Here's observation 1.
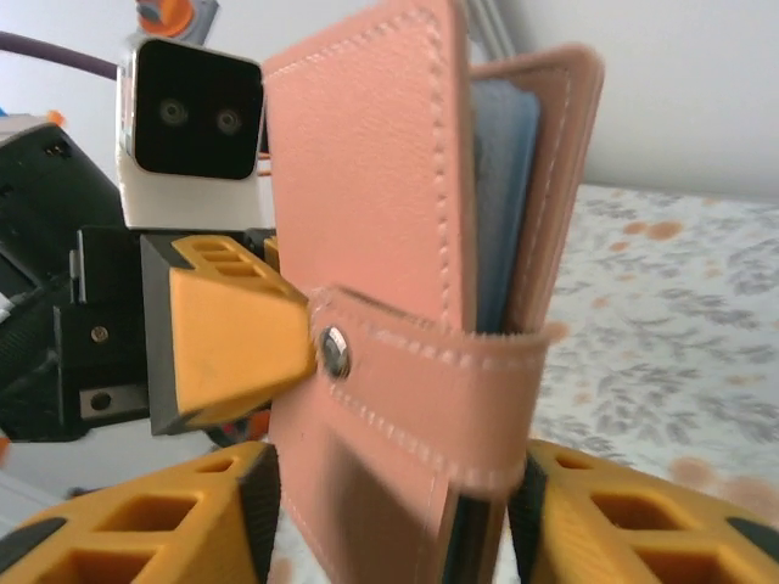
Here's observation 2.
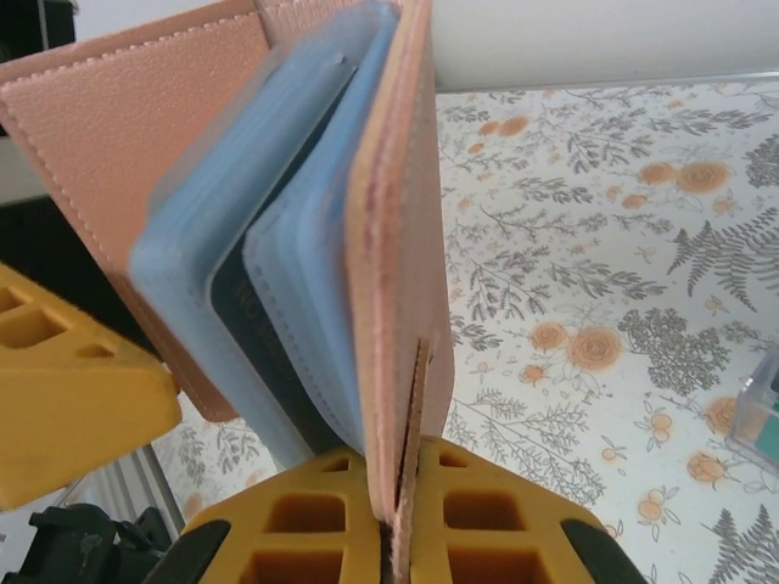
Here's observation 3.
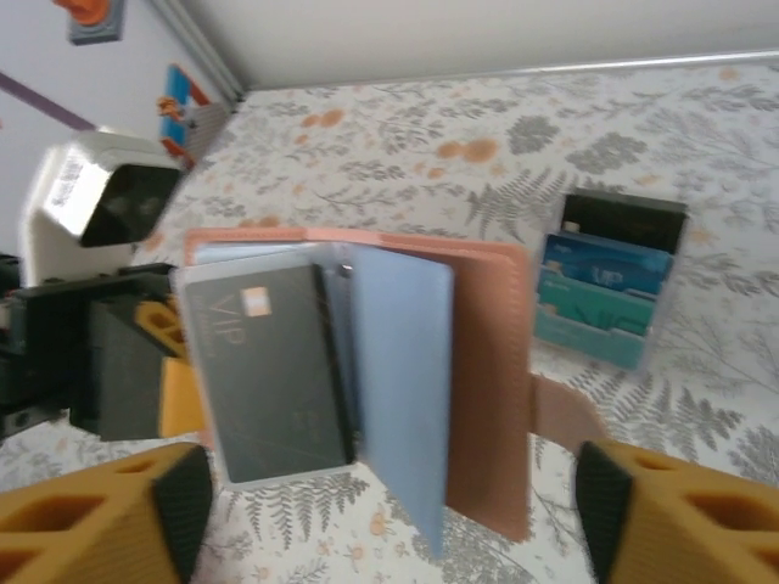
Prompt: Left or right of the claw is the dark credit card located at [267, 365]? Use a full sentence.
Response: Horizontally, the dark credit card located at [267, 365] is offset from the gripper to the left.

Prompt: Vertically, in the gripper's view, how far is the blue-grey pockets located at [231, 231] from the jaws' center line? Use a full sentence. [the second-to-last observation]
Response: According to the wrist camera, the blue-grey pockets located at [231, 231] sit relative to the claw's center line at 50 mm up.

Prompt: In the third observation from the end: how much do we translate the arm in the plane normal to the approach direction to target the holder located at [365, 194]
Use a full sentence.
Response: Getting the TCP in line with the holder located at [365, 194] takes 5 mm left and 51 mm up.

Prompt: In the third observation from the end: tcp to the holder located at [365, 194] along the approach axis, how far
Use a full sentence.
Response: For the fingertips to be even with the holder located at [365, 194], the arm must advance 11 mm.

